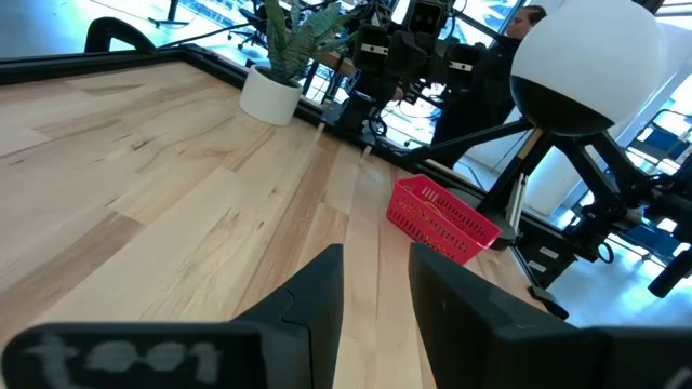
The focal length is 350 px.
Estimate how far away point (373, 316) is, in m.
0.333
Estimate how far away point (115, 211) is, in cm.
29.6
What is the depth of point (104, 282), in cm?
23.9
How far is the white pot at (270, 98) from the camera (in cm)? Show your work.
True span ~ 9.8 cm
Edge pixels: (244, 86), (295, 106)
Span in pixels = sqrt((295 - 244)**2 + (106 - 86)**2) = 55 px
Distance from the camera = focal length * true span / span in pixels = 350 * 9.8 / 55 = 62.4 cm
